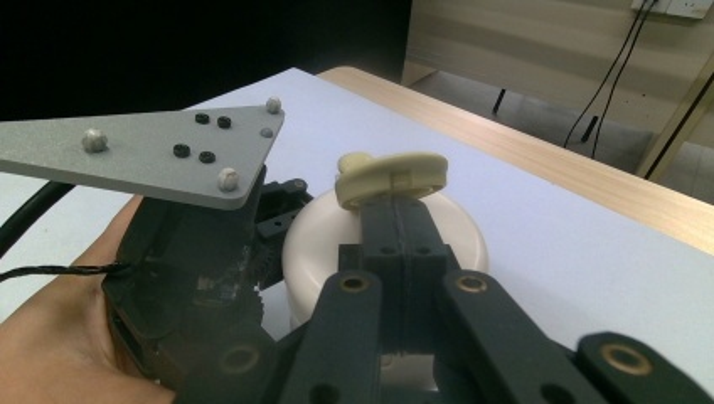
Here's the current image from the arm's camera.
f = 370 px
Range to the pale yellow handle at x=391, y=179? Use cm. Just the number. -> 10.7
Range to the spot at pixel x=255, y=111? Use cm. Just the number. -> 13.4
Range to the spot at pixel x=231, y=32? Use cm. Just the number. -> 83.8
